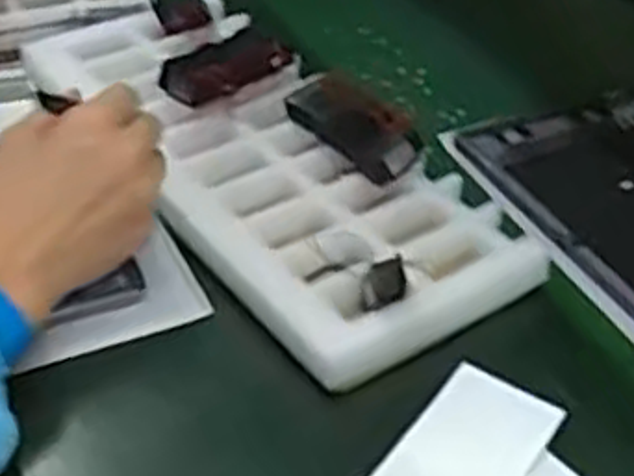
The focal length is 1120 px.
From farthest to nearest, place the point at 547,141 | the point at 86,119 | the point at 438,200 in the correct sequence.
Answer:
the point at 547,141 → the point at 438,200 → the point at 86,119

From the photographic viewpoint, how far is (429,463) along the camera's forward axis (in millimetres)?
517

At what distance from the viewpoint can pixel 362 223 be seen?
633 mm

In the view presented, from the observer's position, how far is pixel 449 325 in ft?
1.921

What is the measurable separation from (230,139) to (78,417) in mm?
203

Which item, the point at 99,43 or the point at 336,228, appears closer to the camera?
the point at 336,228

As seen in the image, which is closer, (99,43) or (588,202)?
(588,202)

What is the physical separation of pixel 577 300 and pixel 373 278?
0.121 metres

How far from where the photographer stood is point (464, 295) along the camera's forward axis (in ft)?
1.929

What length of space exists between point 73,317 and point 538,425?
242 mm

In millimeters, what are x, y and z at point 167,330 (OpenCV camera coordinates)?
(-78, 48, 590)

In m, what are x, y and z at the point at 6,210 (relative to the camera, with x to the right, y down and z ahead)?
(-0.150, -0.014, 0.547)

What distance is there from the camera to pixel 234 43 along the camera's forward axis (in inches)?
29.51

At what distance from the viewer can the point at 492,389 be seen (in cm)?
54.3

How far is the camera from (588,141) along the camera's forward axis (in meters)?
0.755

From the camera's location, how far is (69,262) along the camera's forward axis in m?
0.560

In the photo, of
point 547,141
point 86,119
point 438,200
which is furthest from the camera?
point 547,141

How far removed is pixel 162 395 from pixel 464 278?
0.167 meters

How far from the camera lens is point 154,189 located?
590 mm

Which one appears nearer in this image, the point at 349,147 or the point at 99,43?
the point at 349,147

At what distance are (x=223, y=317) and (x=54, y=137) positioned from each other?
0.127m

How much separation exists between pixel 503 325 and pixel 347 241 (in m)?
0.095

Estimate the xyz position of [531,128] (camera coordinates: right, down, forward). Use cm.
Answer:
(14.9, -7.6, 77.1)
